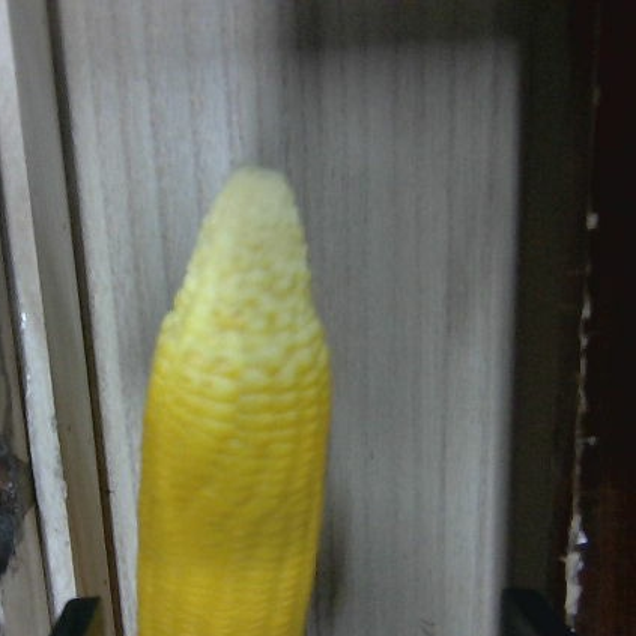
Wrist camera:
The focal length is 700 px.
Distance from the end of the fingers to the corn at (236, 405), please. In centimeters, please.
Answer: 5.8 cm
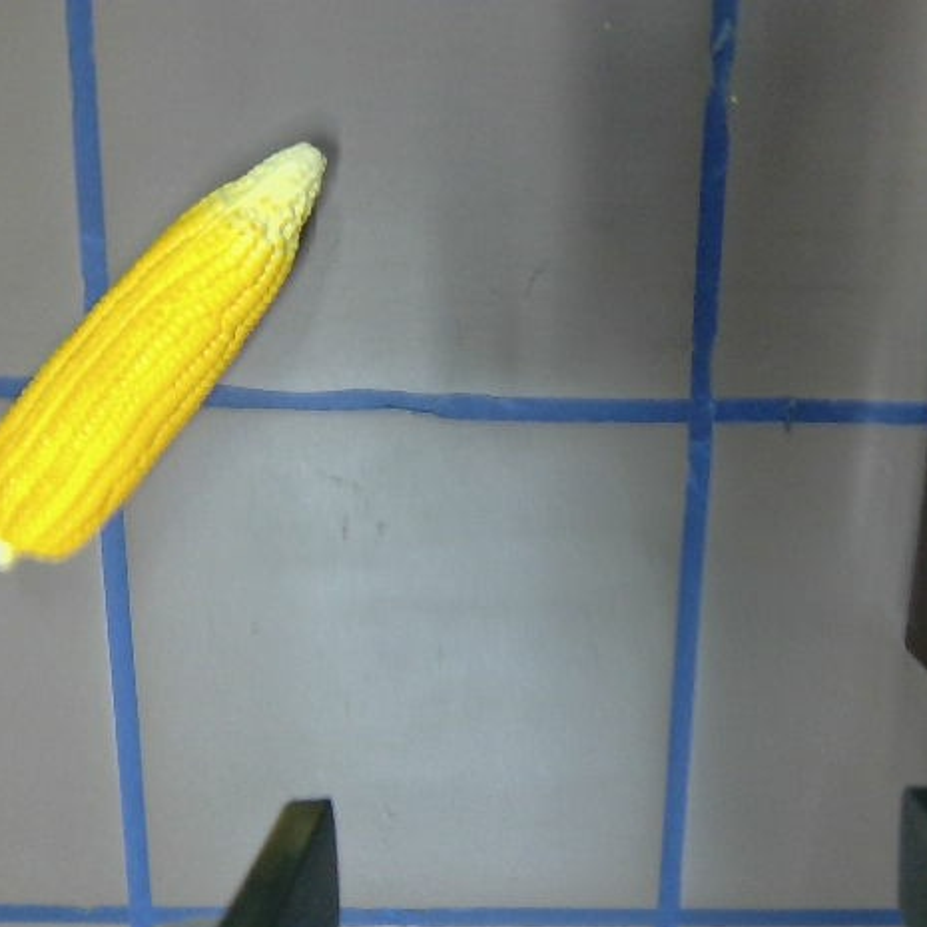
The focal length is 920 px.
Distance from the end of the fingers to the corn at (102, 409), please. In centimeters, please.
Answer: 24.6 cm
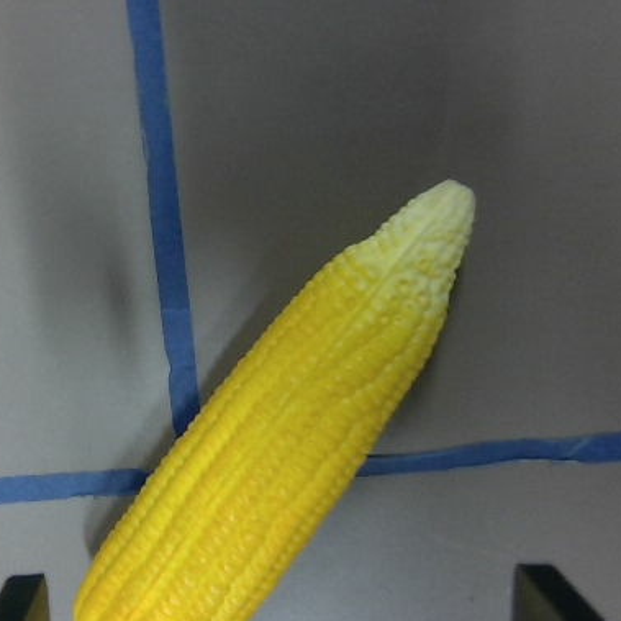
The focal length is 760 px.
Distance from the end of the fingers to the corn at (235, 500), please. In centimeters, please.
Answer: 6.3 cm
